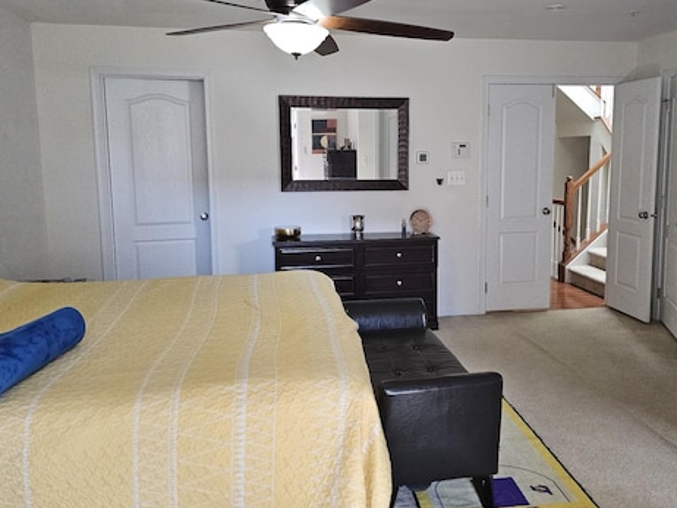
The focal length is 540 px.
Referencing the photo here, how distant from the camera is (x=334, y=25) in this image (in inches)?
93.0

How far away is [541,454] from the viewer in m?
2.60

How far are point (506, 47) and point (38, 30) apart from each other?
12.2 feet

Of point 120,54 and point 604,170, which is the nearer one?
point 120,54

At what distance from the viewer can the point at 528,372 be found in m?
3.57

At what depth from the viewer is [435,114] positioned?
15.0ft

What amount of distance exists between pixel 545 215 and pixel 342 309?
307 centimetres

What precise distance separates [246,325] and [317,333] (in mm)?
318

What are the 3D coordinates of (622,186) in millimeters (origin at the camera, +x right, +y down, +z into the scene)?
(2523, -597, 4567)

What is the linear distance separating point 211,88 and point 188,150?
0.55m

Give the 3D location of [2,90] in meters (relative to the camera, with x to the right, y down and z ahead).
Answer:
(-2.17, -1.07, 3.64)

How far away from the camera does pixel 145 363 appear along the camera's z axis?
75.4 inches

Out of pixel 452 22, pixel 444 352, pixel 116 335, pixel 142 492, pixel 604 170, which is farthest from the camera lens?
pixel 604 170

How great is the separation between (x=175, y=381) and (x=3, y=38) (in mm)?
3152

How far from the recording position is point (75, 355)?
6.66 feet

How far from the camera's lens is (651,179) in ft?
13.8

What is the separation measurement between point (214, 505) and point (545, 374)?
8.29 feet

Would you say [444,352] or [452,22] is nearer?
[444,352]

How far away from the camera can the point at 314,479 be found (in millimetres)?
1708

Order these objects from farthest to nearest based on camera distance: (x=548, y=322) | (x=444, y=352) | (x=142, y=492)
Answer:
1. (x=548, y=322)
2. (x=444, y=352)
3. (x=142, y=492)

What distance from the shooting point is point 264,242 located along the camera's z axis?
460 cm

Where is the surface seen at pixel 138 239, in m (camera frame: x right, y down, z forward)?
(-1.63, -0.13, 4.59)
